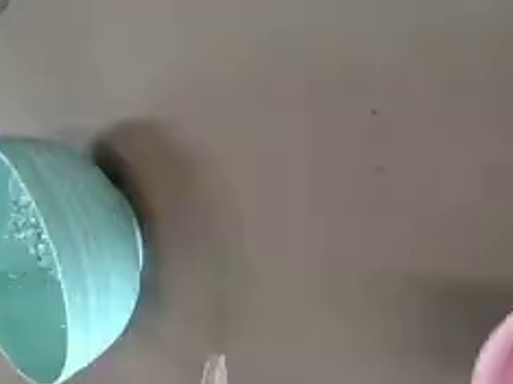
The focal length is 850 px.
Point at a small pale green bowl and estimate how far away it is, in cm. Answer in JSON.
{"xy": [14, 252], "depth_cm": 72.2}
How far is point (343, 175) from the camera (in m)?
0.46
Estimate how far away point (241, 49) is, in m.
0.49
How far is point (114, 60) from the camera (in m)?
0.61
